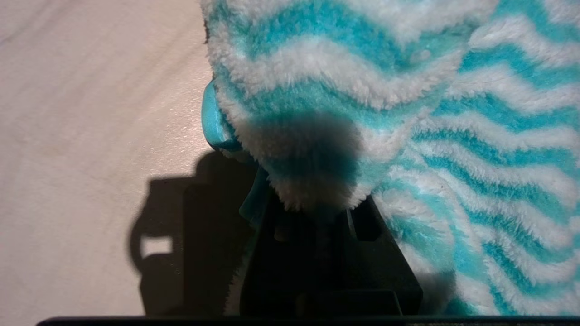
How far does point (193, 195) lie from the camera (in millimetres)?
118

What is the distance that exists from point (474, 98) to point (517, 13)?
4.1 centimetres

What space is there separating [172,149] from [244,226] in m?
0.042

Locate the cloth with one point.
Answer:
(362, 91)

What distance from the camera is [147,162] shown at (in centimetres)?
11.5

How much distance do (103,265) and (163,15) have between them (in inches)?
4.01

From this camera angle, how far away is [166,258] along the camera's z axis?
117 mm

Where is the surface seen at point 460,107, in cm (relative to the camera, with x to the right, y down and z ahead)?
(7.1, -2.4, 12.2)

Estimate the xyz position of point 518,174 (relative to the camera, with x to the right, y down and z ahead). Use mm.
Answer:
(98, 5, 123)

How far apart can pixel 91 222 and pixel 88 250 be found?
1.1 centimetres

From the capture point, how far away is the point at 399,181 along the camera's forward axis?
0.110 metres

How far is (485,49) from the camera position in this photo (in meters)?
0.122

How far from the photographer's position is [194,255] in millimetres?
119

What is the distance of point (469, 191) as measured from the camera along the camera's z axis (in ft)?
0.399

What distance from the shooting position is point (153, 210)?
11.6 centimetres
